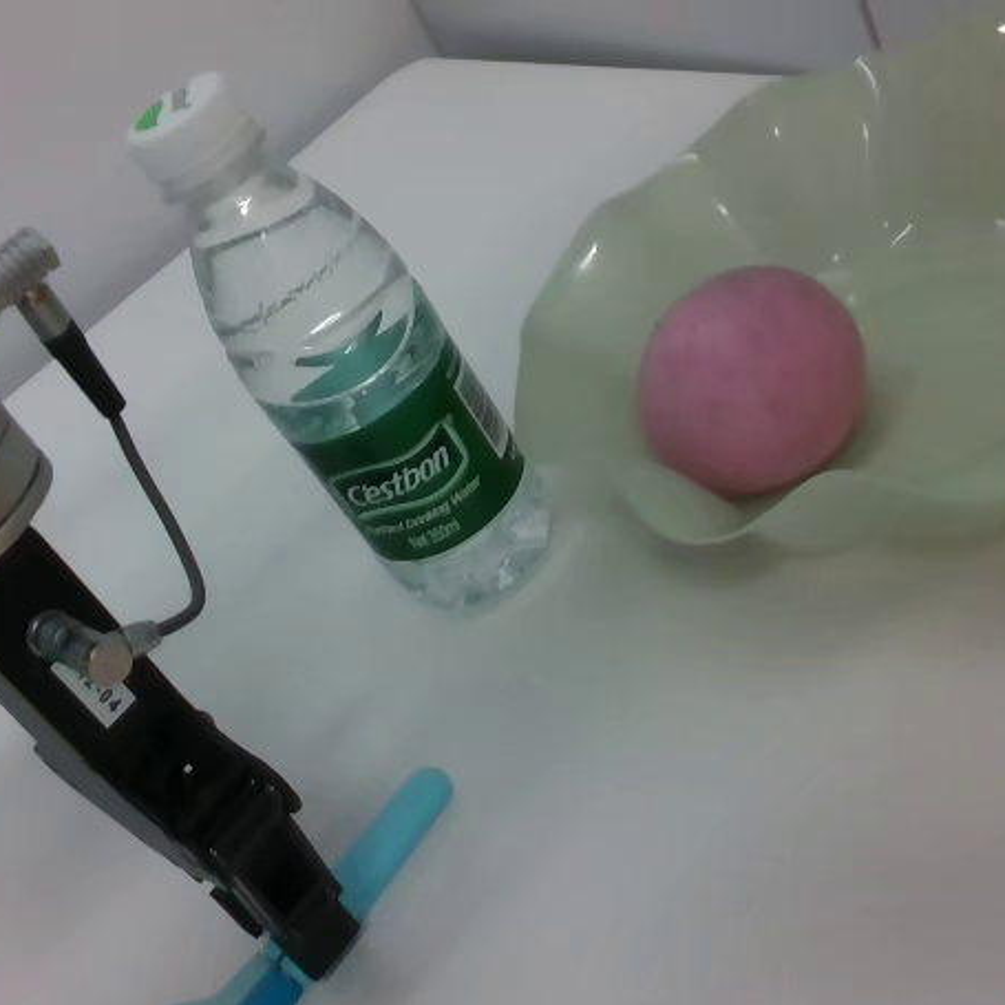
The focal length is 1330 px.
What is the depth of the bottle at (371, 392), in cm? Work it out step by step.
True size ≈ 17.8 cm
Edge pixels: (165, 98), (509, 589)
Size in the image = √((509 − 165)² + (589 − 98)²) = 600 px
Distance from the camera = focal length × true size / size in the image = 1330 × 17.8 / 600 = 39.5 cm
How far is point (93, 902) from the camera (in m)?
0.43
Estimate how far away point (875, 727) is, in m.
0.33
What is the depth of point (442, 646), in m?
0.43
